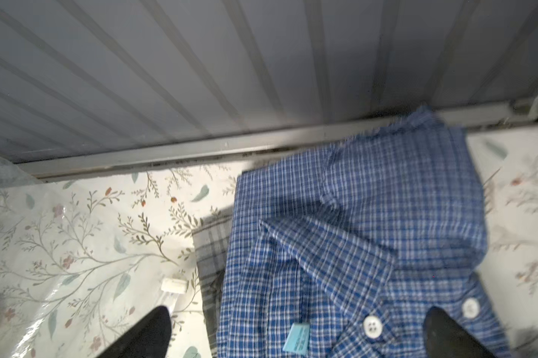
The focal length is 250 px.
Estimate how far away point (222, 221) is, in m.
0.308
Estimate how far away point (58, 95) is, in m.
0.264
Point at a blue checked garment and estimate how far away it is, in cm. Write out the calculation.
Position in the image: (360, 233)
Endpoints: (223, 291), (486, 247)
Size in pixels = sqrt((486 - 223)^2 + (291 - 247)^2) = 267 px
Physical size ≈ 21.5 cm
Distance = focal length * physical size / size in pixels = 250 * 21.5 / 267 = 20.1 cm
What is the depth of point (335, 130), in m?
0.311
